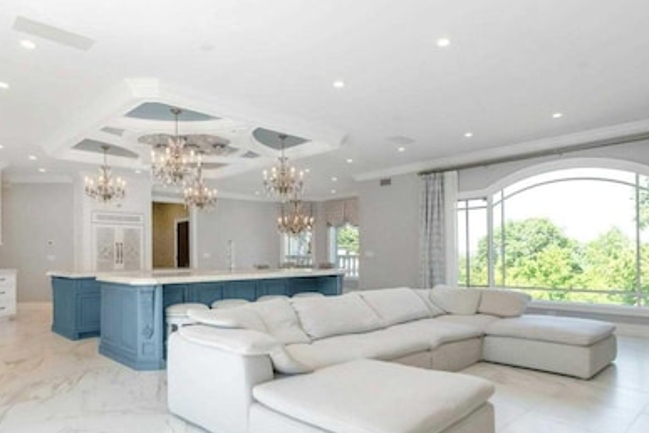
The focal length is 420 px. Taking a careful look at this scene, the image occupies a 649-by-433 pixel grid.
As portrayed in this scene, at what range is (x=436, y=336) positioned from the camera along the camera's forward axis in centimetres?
401

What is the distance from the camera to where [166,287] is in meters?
4.99

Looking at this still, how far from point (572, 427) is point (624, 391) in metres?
1.17

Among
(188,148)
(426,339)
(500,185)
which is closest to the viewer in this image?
(426,339)

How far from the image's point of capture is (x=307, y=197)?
1250 cm

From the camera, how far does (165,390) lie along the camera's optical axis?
3750 mm

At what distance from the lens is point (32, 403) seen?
3352 mm

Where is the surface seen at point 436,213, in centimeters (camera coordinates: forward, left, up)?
(819, -219, 2)

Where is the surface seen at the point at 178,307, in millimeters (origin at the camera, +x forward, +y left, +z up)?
(4628, 1614, -1027)

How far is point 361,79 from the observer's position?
14.5ft

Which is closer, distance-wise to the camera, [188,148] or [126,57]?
[126,57]

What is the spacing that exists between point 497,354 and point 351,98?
3.30 meters

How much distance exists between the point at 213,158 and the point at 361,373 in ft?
18.6

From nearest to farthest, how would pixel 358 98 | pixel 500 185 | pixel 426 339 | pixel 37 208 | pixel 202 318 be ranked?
pixel 202 318, pixel 426 339, pixel 358 98, pixel 500 185, pixel 37 208

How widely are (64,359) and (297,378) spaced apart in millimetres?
3607

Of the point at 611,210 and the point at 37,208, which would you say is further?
the point at 37,208

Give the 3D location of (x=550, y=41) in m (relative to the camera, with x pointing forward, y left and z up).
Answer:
(3.66, -1.93, 1.48)

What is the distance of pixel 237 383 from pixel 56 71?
3.56m

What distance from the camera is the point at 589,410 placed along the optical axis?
3.21m

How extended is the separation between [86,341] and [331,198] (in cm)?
802

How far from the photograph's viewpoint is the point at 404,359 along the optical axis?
144 inches

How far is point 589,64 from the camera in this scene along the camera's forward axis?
4.12 m

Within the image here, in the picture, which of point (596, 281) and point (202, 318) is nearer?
point (202, 318)
